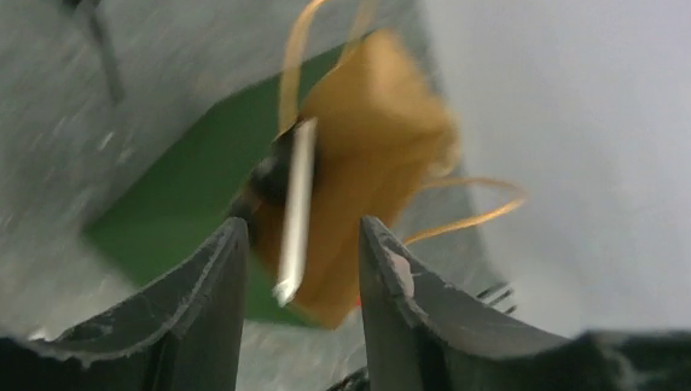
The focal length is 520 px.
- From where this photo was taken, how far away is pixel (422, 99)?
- 18 in
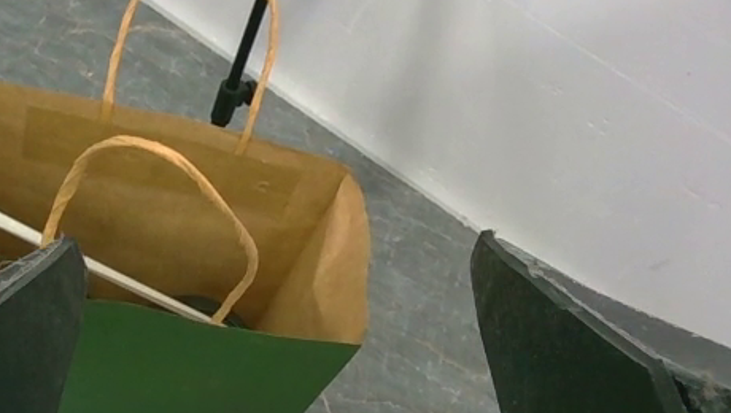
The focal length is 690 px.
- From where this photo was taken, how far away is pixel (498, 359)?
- 5 in
